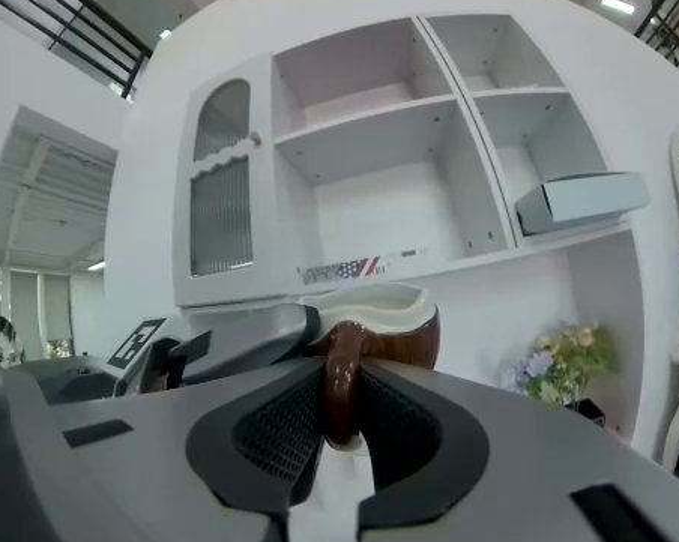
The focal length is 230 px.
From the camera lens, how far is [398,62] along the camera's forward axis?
1.698 feet

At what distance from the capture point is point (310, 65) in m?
0.513

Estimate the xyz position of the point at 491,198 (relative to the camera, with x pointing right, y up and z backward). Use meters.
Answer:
(0.270, 0.122, -0.339)

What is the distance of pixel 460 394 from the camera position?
0.229 feet

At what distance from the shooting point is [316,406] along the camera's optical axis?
0.327ft

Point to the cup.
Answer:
(406,344)

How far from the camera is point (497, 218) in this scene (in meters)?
0.335

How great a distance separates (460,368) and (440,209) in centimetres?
44.8

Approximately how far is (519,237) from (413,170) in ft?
1.260

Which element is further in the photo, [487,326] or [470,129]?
[487,326]

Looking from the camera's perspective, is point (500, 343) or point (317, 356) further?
point (500, 343)

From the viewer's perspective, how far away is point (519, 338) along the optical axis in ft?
1.711

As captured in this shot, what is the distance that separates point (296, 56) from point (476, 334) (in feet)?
3.064

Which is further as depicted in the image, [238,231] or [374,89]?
[374,89]

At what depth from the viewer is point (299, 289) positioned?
42.0 cm

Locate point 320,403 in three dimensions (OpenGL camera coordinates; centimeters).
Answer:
(-0.9, -6.2, -10.0)

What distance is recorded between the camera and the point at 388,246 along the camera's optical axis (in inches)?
24.40

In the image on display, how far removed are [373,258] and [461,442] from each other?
412 millimetres
